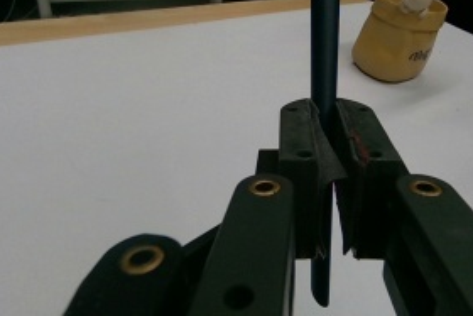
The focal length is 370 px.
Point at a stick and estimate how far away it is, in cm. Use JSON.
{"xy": [323, 12], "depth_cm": 8.5}
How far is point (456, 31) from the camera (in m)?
0.564
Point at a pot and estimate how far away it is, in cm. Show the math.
Location: (397, 38)
Edges: (369, 14), (432, 42)
Apparent size = √((432 - 369)² + (42 - 14)²) = 69 px
Real size ≈ 6.9 cm
Depth = focal length · real size / apparent size = 370 · 6.9 / 69 = 37.0 cm
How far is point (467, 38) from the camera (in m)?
0.545
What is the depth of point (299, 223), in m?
0.078
